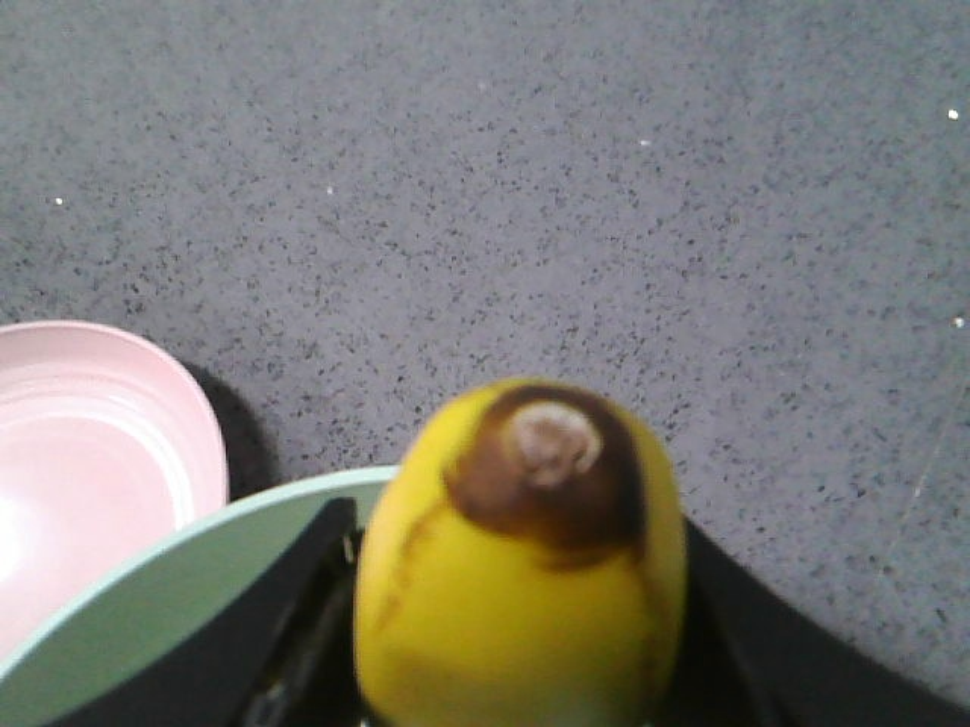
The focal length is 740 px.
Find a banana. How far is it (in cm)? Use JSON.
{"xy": [523, 571], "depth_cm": 6.8}
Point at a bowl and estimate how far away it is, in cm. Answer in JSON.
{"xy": [112, 453], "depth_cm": 28.3}
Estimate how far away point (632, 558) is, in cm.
7.2
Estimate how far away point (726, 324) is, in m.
0.287
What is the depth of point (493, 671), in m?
0.068
